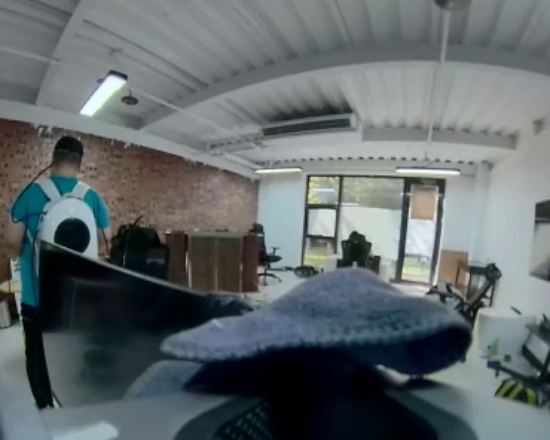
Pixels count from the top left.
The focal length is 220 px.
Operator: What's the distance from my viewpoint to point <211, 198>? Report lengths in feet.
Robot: 17.1ft
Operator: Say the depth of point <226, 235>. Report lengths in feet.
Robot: 10.5ft
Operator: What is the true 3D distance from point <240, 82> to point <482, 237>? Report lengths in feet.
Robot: 15.6ft
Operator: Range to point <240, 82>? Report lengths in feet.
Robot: 8.1ft
